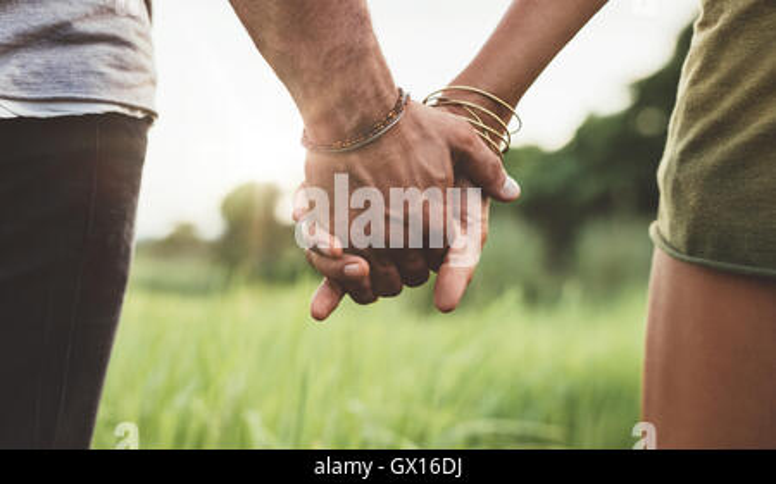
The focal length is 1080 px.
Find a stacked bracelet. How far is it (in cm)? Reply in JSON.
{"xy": [366, 133], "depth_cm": 64.0}
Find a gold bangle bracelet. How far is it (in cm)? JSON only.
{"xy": [476, 116], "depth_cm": 70.7}
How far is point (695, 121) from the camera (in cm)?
59.1
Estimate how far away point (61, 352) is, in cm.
56.3
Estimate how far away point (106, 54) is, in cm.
53.6
